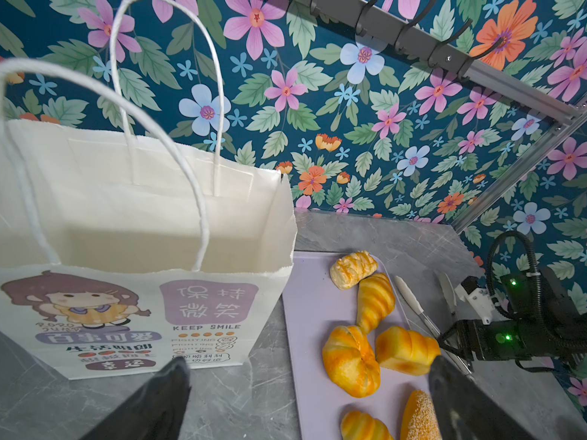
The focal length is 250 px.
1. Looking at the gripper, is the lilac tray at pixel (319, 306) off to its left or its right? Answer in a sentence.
To center on the lilac tray at pixel (319, 306), the arm must translate right.
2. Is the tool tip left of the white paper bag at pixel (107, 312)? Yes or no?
no
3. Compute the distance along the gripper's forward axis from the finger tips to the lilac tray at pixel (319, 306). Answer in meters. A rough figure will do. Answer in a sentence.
Looking down the gripper's axis, the fingertips are behind the lilac tray at pixel (319, 306) by 0.32 m.
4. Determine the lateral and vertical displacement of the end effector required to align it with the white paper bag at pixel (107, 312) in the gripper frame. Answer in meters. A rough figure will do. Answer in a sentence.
The sideways and vertical offset from the gripper's axis to the white paper bag at pixel (107, 312) is 0.16 m left and 0.06 m down.
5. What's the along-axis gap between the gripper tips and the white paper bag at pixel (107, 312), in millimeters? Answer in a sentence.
Only counting the approach direction, the white paper bag at pixel (107, 312) is forward of the fingertip plane by 95 mm.
